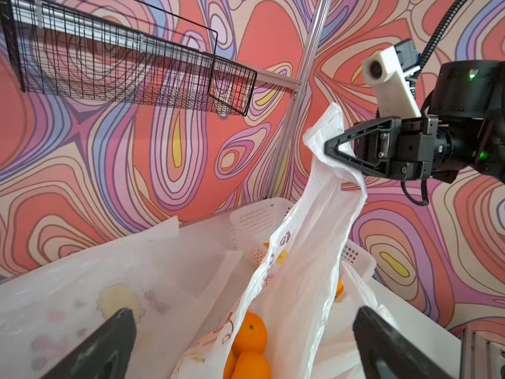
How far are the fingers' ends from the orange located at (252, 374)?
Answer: Approximately 34.4 cm.
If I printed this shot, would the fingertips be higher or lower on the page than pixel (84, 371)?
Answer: Higher.
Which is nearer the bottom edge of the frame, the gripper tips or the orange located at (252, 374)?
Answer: The orange located at (252, 374).
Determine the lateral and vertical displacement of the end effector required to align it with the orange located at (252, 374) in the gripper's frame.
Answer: Right by 1.4 cm, down by 31.5 cm.
